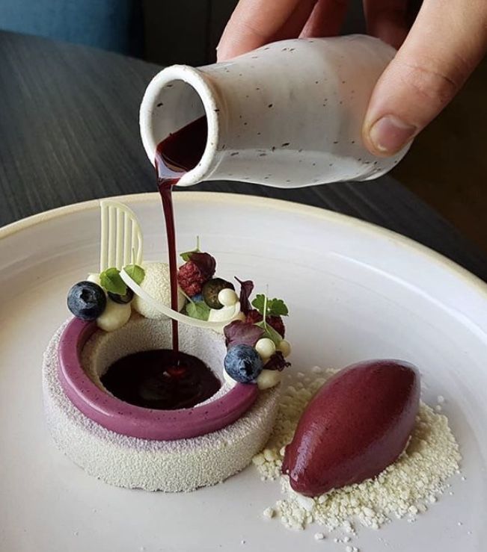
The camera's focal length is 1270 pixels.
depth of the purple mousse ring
About 402 mm.

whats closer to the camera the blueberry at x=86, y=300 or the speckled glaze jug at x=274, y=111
The speckled glaze jug.

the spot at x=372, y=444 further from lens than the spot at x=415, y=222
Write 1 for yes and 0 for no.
0

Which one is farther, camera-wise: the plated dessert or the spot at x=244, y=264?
The spot at x=244, y=264.

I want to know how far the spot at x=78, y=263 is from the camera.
About 500 mm.

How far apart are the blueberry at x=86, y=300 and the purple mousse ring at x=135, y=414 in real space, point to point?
About 47 mm.

